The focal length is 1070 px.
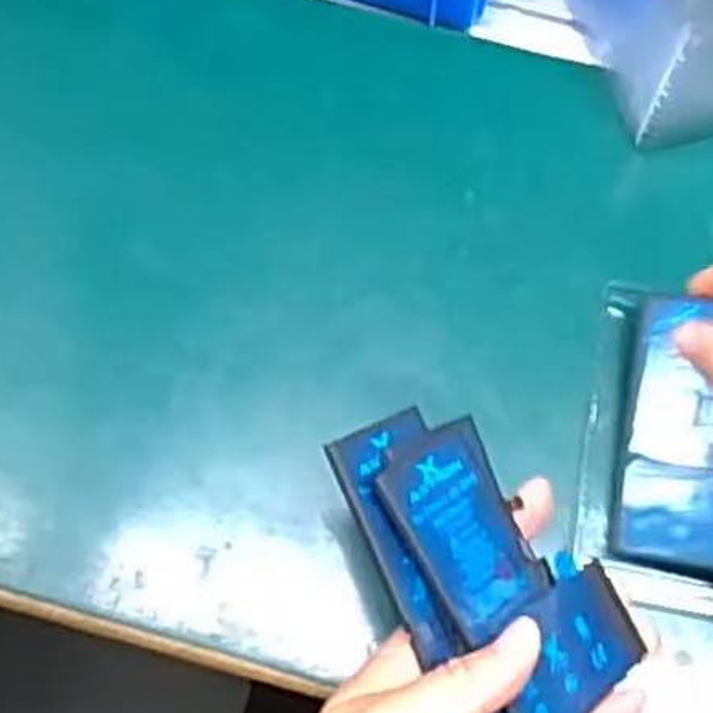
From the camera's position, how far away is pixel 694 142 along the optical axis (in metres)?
0.475

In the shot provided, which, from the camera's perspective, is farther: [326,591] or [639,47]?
[639,47]

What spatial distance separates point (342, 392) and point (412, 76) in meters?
0.156

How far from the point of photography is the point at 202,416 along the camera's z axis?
43.3 centimetres

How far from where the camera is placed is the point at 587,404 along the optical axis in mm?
431

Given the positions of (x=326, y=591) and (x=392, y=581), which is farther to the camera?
(x=326, y=591)

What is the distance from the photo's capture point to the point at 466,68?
1.610 feet

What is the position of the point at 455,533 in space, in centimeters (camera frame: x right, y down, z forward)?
(3.2, 5.7, 35.3)

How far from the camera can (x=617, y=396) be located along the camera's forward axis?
431mm

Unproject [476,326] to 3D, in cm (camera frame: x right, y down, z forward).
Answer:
(5.0, -1.3, 44.7)

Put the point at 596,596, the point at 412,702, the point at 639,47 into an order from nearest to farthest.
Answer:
the point at 412,702 < the point at 596,596 < the point at 639,47

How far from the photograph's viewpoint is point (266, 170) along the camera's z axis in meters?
0.471

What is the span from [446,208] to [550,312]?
2.57 inches

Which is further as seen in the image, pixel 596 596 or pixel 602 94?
pixel 602 94

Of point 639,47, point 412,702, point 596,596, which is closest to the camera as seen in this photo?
point 412,702

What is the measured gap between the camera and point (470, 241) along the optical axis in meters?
0.460

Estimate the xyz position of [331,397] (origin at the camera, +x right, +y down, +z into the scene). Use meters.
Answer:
(-0.010, 0.016, 0.435)

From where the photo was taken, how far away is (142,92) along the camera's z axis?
483 millimetres

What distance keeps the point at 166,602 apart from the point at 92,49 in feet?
0.827

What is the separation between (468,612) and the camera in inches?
13.70

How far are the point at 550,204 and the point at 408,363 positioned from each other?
98mm

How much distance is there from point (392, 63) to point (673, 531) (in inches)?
9.52

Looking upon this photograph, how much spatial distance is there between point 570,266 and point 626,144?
68 mm
